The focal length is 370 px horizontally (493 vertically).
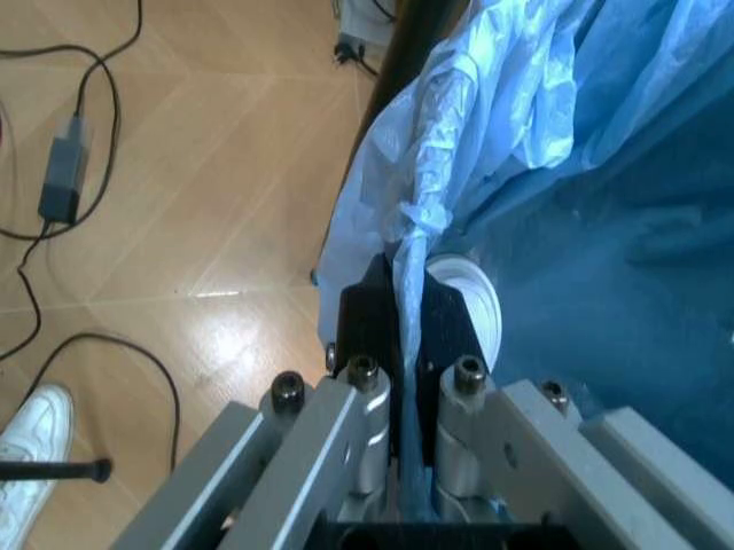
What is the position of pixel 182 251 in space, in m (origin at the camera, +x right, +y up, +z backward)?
(-0.379, 0.040, -0.765)

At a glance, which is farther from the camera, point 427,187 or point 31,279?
point 31,279

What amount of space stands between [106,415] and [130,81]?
52.8 centimetres

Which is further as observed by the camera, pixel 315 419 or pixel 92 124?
pixel 92 124

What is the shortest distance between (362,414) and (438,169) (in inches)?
2.27

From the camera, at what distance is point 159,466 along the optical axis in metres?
0.695

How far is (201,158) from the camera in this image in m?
0.804

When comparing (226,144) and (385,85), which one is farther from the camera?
(226,144)

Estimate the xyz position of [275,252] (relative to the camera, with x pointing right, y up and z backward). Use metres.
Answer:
(-0.195, 0.041, -0.808)

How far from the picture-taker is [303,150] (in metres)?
0.860

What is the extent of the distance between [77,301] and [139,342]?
5.09 inches

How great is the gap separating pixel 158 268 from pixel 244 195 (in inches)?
8.21

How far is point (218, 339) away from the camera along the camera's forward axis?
75.4 cm

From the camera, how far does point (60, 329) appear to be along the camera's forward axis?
2.275ft

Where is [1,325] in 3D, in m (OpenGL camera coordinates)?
(-0.672, -0.067, -0.674)

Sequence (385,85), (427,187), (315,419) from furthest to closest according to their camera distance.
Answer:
(385,85) > (427,187) > (315,419)

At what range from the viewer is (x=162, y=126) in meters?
0.796

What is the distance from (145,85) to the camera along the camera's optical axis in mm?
802

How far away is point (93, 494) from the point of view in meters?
0.664

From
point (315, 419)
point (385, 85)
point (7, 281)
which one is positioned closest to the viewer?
point (315, 419)

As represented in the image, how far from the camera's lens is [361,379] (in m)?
0.087

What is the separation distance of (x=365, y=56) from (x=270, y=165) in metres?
0.325

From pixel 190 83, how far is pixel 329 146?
328 millimetres
